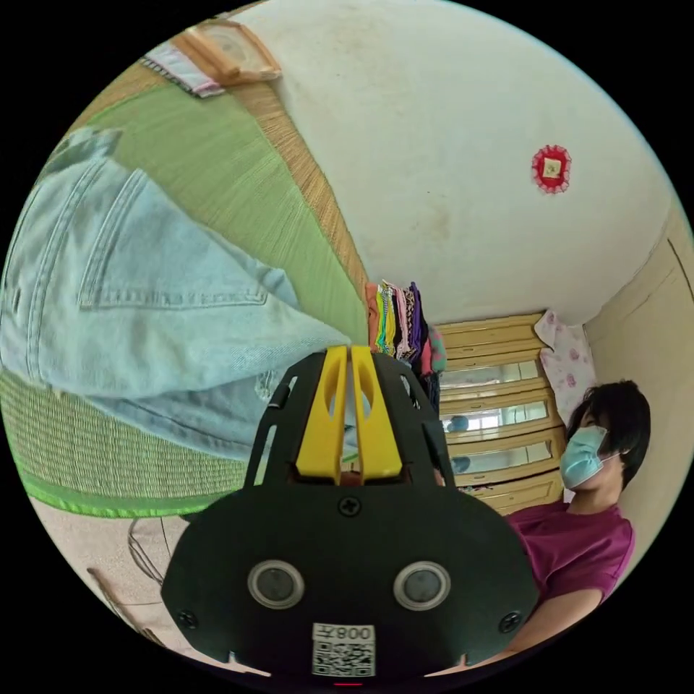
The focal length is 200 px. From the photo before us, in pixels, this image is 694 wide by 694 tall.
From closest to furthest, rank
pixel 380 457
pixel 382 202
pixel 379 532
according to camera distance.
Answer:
1. pixel 379 532
2. pixel 380 457
3. pixel 382 202

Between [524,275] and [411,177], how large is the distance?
1211mm

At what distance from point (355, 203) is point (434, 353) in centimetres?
111.8

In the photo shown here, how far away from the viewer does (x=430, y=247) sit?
1.08 meters

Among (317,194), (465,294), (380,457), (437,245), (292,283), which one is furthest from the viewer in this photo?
(465,294)

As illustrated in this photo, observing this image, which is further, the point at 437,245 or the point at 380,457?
the point at 437,245

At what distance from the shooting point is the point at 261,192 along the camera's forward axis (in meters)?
0.32

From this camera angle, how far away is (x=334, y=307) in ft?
2.32

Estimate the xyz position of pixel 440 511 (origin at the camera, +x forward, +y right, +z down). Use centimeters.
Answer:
(4.4, 2.5, 4.5)

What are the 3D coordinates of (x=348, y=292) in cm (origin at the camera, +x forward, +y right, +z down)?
(88.3, -1.4, -26.6)

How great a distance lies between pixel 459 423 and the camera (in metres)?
1.68

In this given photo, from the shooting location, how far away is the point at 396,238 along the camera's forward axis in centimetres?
104.1

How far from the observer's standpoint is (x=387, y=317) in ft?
3.76

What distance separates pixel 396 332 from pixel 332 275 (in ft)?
1.78

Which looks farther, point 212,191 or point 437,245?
point 437,245

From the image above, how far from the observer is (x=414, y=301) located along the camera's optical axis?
3.734 feet

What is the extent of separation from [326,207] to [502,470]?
228.3 cm

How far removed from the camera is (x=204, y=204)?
203mm

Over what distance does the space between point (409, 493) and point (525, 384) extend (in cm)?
225.8

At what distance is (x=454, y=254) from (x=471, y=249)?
0.12m

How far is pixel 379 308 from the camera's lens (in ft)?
3.87

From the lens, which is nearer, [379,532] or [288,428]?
[379,532]

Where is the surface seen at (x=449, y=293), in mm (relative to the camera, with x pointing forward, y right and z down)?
(1519, 803, -479)
